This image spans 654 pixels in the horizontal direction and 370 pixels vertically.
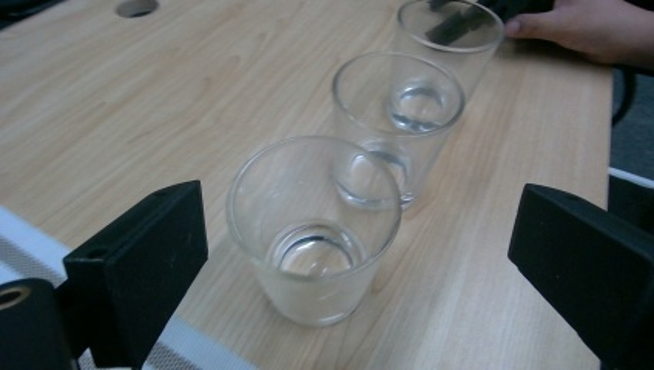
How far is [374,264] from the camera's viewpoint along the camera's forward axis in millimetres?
136

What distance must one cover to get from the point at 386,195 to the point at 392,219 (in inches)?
0.62

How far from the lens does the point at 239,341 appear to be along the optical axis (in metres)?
0.187

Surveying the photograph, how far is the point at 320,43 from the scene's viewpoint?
0.360m

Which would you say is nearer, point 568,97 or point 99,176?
point 99,176

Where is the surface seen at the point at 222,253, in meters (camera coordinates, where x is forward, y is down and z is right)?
(0.218, 0.044, -0.068)

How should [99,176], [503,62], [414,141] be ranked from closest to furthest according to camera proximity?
1. [414,141]
2. [99,176]
3. [503,62]

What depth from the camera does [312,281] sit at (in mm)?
131

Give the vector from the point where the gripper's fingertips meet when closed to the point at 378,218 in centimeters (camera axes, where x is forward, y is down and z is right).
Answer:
(5.6, 0.9, 1.6)

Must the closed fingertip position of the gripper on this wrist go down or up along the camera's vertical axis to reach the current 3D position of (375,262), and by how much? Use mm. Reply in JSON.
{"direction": "down", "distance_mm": 24}

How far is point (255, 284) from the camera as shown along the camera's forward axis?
0.207 m

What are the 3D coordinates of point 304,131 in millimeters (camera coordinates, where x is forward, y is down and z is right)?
(283, -45, -19)

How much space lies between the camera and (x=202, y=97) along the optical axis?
306mm

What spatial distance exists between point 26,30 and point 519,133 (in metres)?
0.520

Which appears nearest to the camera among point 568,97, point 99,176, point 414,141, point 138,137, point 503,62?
point 414,141

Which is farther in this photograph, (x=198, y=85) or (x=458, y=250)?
(x=198, y=85)

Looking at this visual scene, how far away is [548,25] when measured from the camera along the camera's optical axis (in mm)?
325

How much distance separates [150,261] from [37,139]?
0.292m

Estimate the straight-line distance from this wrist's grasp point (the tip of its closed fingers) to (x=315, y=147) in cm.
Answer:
5.9

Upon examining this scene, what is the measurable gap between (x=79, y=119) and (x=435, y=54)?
0.296 meters

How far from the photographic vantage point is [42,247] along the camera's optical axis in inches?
8.51

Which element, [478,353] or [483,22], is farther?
[483,22]

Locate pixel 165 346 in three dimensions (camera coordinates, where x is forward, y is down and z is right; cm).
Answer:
(18.4, 8.9, -8.9)

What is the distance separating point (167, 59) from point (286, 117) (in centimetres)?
15.4

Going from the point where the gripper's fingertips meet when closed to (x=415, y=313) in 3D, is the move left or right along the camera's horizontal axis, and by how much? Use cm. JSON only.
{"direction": "right", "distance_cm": 4.3}

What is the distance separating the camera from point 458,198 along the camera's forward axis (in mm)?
247

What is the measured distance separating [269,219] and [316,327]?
2.67 inches
